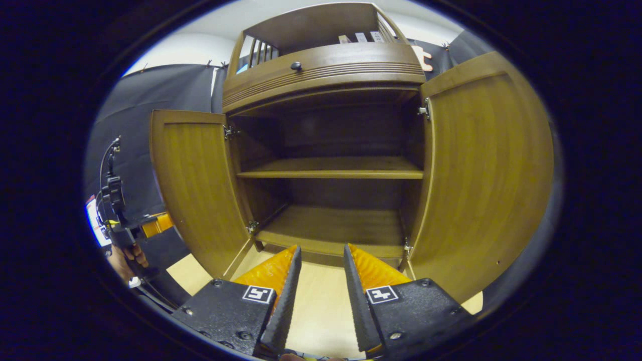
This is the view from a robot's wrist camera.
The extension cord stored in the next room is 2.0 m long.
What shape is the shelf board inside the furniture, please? The shelf board is a flat, rectangular panel.
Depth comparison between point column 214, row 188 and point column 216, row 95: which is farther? Point column 216, row 95
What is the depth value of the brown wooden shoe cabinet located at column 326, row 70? 27.6 cm
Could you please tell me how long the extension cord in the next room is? The extension cord is 2.0 m long.
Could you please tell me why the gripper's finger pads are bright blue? The gripper's fingers are actually orange and black, rather than bright blue.
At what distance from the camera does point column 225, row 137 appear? 39.8 cm
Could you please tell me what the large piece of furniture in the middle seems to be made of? It seems to be made of wood.
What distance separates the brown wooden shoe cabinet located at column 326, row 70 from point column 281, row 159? 43.7 cm
